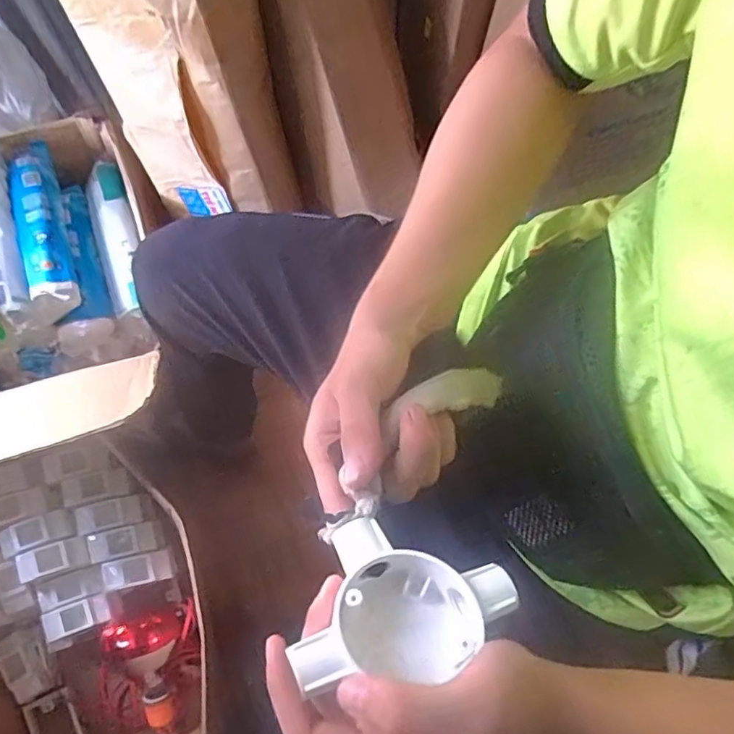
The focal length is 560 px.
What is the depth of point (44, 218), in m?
0.856
